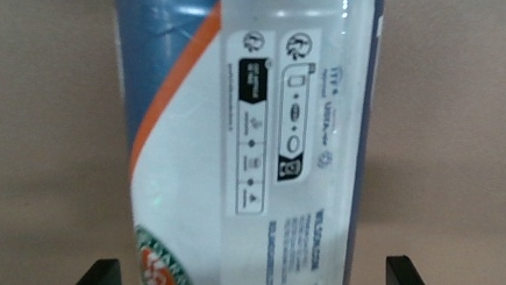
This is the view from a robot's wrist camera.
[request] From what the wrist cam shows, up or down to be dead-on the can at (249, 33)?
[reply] Shift up.
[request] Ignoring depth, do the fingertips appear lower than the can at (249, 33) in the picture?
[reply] Yes.
